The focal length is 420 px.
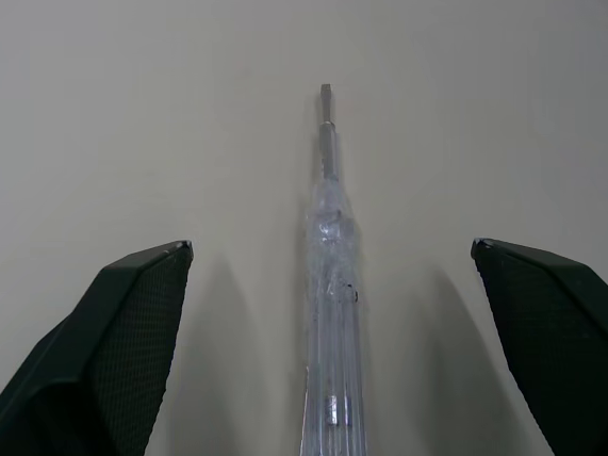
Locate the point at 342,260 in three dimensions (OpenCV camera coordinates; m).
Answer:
(0.010, 0.009, 0.111)

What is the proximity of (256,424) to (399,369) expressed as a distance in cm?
3.7

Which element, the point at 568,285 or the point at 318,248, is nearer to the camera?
the point at 568,285

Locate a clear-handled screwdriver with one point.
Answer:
(332, 282)

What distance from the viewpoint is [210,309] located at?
0.379 ft

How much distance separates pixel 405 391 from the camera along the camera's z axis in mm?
101

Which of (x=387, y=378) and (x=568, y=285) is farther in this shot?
(x=387, y=378)

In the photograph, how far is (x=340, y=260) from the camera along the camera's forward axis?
0.364 feet

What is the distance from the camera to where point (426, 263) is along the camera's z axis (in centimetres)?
11.8

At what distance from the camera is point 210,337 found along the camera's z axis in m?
0.11

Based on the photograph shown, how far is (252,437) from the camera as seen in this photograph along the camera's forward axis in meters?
0.10

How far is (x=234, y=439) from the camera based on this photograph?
9.8 centimetres

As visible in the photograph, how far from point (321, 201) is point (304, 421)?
0.06 meters

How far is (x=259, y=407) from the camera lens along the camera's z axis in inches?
3.99

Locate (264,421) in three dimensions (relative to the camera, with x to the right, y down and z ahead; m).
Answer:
(-0.009, 0.046, 0.100)

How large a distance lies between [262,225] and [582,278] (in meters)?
0.08

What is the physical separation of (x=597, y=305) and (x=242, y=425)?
77mm

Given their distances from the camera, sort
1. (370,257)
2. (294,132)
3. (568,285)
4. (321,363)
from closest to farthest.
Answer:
1. (568,285)
2. (321,363)
3. (370,257)
4. (294,132)
